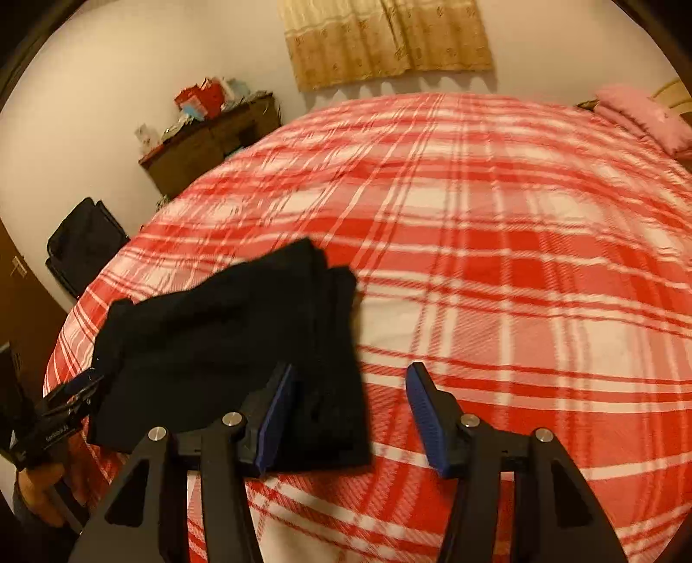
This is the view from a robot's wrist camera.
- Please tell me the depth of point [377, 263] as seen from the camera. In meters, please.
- 0.199 meters.
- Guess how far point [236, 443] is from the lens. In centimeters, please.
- Close to 6.5 centimeters.
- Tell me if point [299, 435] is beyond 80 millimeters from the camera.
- yes
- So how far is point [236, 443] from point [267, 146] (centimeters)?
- About 70.6 centimeters apart.
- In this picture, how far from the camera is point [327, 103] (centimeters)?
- 171.2 centimeters.
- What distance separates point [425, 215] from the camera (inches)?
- It's 8.9 inches away.
